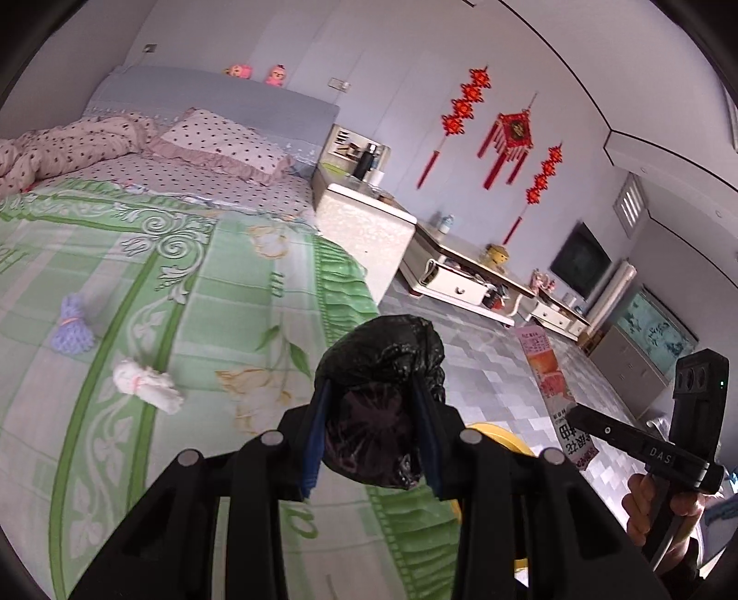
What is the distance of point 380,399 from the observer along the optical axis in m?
0.11

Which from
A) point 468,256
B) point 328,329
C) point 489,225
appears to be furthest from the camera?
point 489,225

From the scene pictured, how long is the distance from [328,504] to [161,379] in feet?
0.67

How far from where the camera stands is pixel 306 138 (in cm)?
155.5

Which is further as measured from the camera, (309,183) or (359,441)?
(309,183)

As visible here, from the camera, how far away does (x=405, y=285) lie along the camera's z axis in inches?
87.25

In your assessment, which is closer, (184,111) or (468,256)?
(184,111)

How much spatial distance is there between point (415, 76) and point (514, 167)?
1329 mm

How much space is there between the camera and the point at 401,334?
0.12 m

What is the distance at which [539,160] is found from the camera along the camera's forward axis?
2258 millimetres

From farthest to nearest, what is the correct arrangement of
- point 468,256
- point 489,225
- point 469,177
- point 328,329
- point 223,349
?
point 489,225 > point 469,177 > point 468,256 > point 328,329 > point 223,349

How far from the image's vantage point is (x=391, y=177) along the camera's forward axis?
85.70 inches

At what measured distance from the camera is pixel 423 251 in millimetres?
2073

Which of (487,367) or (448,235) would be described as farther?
(448,235)

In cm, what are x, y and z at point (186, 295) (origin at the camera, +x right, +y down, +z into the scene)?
(-27.1, -2.8, 35.8)

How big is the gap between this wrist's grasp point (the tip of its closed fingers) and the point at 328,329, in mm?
297

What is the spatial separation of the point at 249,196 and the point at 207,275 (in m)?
0.76

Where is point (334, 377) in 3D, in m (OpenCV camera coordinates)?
(-0.015, 0.026, 0.116)

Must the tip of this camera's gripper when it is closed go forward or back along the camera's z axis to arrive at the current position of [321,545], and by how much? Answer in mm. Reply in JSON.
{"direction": "forward", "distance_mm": 45}

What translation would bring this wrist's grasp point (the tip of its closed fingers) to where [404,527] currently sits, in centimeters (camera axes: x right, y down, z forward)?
(3.5, 17.2, 8.8)

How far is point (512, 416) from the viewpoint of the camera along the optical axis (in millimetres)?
1414

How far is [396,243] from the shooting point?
1.27 meters

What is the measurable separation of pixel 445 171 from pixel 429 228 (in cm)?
56.3

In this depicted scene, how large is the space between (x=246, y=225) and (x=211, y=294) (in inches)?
8.27

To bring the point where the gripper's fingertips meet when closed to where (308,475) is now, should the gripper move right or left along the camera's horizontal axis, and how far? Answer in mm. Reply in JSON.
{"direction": "left", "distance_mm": 17}

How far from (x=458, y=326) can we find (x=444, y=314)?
0.14 meters

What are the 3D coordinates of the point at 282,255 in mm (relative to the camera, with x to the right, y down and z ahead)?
(-164, -113, 510)
